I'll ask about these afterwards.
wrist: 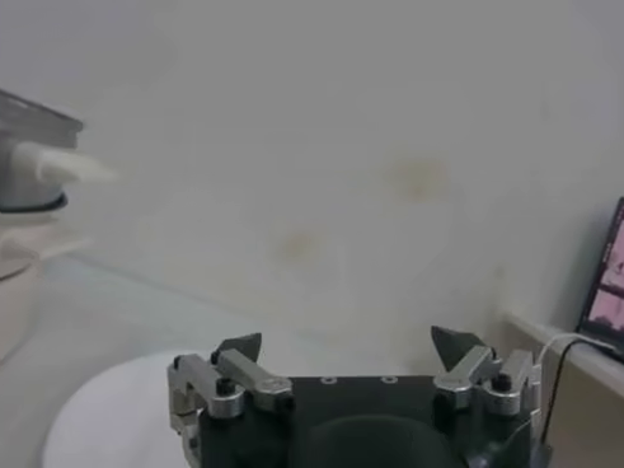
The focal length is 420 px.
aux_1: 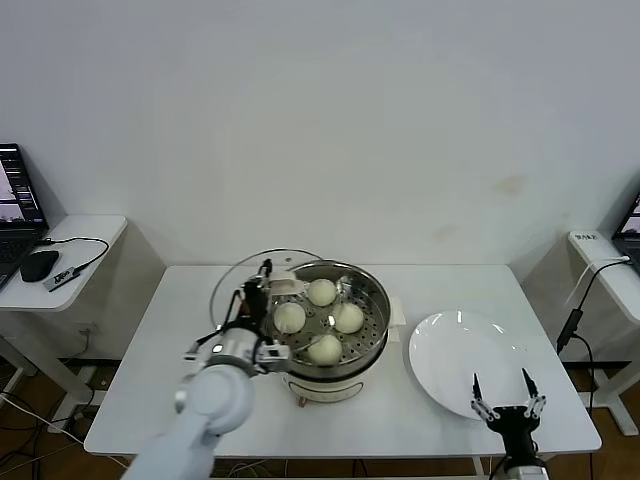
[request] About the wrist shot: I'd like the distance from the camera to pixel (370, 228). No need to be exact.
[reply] About 71 cm from the camera.
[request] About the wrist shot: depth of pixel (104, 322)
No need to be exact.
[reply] Depth: 51 cm.
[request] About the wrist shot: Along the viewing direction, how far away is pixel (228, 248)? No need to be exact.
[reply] Roughly 69 cm from the viewpoint.
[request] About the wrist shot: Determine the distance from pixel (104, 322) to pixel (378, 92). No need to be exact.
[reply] I get 52 cm.
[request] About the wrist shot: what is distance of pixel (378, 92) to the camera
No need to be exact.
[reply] About 68 cm from the camera.
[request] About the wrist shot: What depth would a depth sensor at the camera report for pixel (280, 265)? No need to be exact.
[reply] That's 70 cm.
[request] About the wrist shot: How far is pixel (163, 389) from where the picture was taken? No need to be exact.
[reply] It's about 39 cm away.
